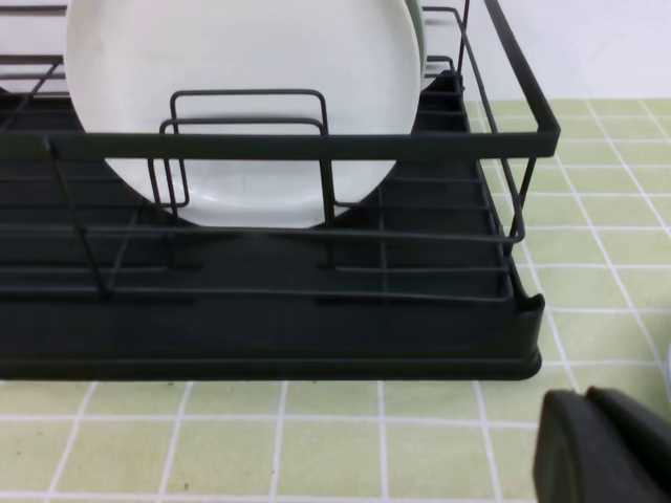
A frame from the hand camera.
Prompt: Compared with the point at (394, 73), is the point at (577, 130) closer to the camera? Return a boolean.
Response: false

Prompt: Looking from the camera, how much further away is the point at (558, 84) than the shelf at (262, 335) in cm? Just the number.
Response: 26.1

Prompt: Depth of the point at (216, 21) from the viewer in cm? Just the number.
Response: 33.0

